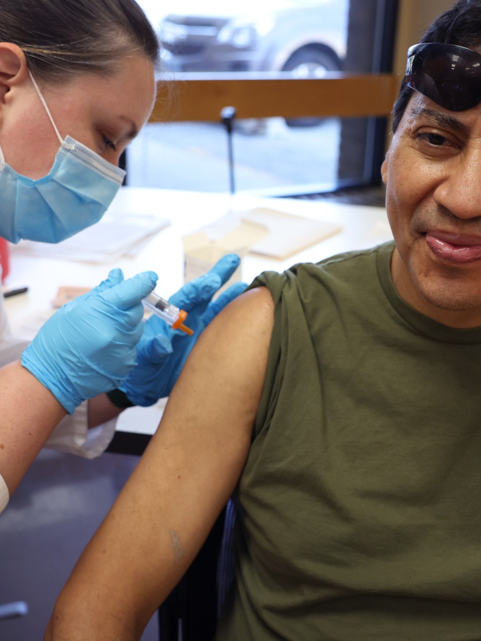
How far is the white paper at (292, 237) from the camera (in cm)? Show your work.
Endpoints: (245, 213), (336, 233)
True span ≈ 28.6 cm
Span in the image = √((336 - 245)² + (233 - 213)²) = 93 px
Focal length ≈ 770 px
Depth = focal length · true span / span in the image = 770 · 28.6 / 93 = 236.8 cm
